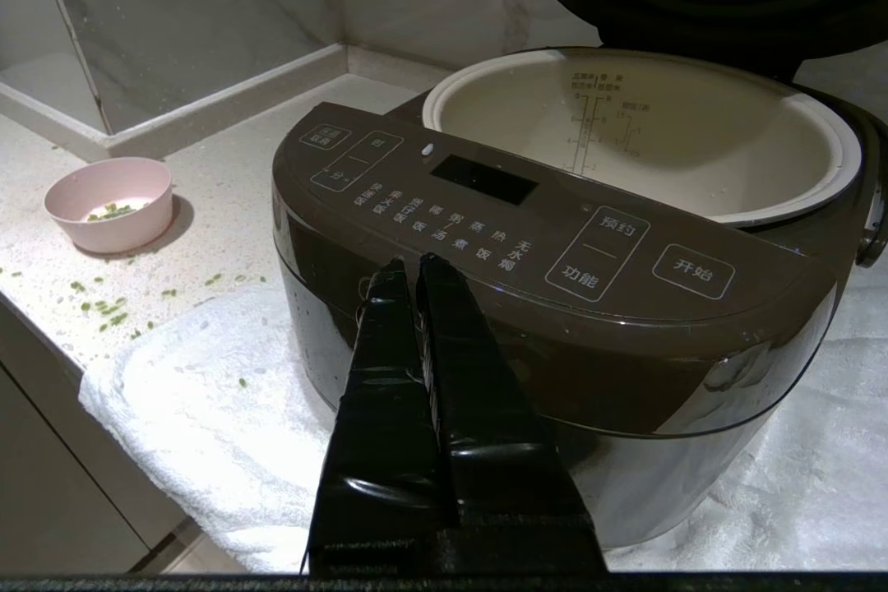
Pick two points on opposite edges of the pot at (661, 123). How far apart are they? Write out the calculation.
True span ~ 22.8 cm
Opposite edges: (476, 64), (848, 184)
Apparent span = sqrt((848 - 476)**2 + (184 - 64)**2) = 391 px
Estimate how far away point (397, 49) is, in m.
0.771
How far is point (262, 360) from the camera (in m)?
0.395
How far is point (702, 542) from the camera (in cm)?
28.6
